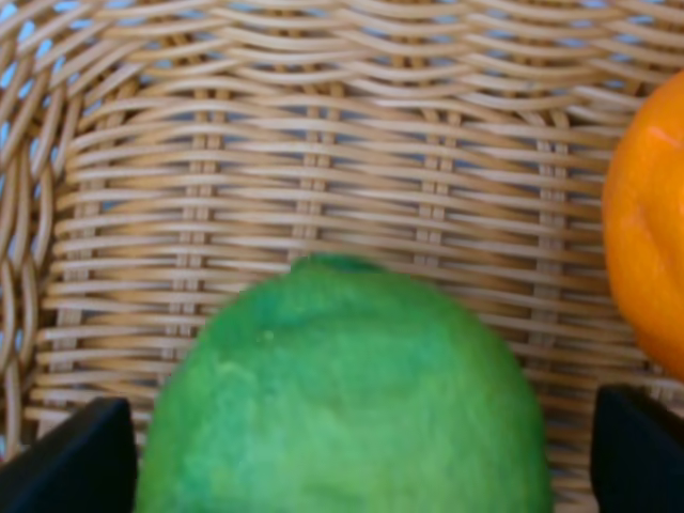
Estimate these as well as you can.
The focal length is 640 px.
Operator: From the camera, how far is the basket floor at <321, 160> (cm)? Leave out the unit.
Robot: 17.1
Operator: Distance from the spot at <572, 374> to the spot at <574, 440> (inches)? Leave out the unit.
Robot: 0.7
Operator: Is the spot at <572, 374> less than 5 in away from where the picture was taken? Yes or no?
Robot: no
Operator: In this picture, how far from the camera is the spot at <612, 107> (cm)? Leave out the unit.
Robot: 16.8
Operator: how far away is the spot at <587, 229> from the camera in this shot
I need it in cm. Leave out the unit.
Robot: 16.8
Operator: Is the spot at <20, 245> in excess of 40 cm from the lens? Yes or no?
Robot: no
